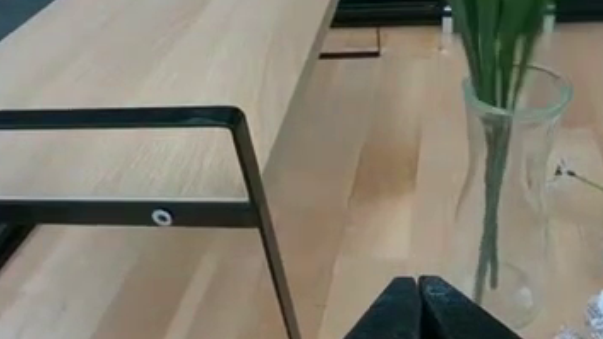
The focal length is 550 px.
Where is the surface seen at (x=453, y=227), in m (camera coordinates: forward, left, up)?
(0.374, -0.106, -0.040)

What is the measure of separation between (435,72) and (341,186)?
19.1 centimetres

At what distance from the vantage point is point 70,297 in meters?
0.38

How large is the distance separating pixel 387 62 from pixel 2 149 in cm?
40.5

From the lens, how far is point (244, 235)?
1.310ft

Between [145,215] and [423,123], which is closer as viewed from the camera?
[145,215]

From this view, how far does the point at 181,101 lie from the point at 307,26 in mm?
88

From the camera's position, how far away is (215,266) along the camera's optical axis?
14.96 inches

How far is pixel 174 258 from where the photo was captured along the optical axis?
39.3 centimetres

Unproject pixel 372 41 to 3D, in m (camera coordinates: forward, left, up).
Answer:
(0.615, -0.079, 0.140)

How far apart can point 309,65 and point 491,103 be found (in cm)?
9.8

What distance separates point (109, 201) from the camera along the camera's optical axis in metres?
0.21

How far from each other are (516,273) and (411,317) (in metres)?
0.22

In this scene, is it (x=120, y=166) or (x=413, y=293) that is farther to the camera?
(x=120, y=166)

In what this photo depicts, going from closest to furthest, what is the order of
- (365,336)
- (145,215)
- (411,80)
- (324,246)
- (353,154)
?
(365,336)
(145,215)
(324,246)
(353,154)
(411,80)

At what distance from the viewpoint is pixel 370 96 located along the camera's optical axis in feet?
1.73

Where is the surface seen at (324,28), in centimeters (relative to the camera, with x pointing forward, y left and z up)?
(31.7, -1.4, 7.9)

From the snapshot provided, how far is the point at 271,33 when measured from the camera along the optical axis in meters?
0.31

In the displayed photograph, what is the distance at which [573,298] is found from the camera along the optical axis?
1.023 feet

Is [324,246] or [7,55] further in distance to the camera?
[324,246]

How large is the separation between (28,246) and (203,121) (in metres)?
0.31

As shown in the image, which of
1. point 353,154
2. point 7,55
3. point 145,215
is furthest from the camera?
point 353,154

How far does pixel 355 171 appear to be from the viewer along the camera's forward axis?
44.0 centimetres
